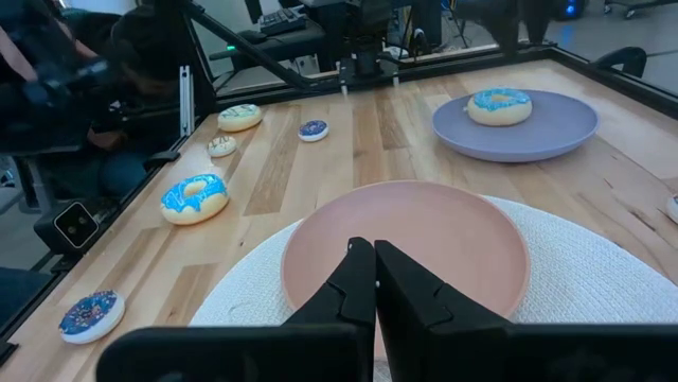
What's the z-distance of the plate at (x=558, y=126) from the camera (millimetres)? 440 mm.
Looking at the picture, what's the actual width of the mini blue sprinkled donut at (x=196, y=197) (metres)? 0.078 m.
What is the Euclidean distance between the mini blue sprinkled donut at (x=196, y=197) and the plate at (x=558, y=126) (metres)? 0.464 m.
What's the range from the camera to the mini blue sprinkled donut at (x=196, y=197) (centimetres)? 40.6 cm.
